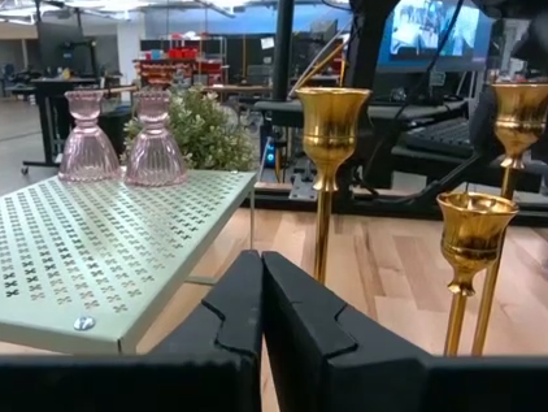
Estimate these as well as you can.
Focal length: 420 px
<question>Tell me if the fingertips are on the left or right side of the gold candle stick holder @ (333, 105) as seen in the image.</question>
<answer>left</answer>
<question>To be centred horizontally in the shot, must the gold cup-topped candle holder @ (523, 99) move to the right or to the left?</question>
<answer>left</answer>
